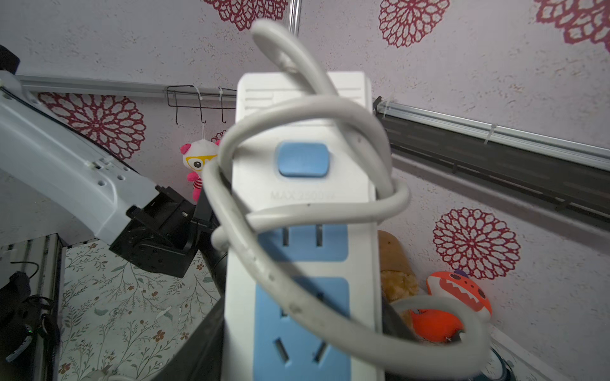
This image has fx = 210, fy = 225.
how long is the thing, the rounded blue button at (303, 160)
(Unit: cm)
2cm.

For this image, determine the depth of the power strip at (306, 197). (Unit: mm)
80mm.

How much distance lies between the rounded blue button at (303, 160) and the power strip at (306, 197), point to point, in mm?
13mm.

